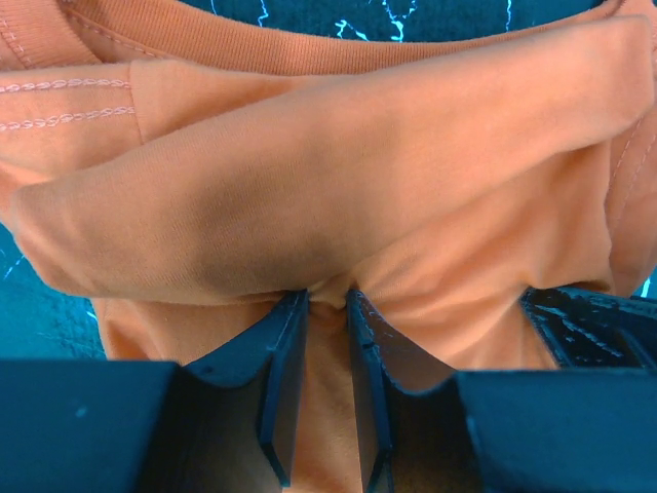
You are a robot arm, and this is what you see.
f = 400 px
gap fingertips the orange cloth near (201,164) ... 3 inches.
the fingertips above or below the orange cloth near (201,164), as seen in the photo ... Below.
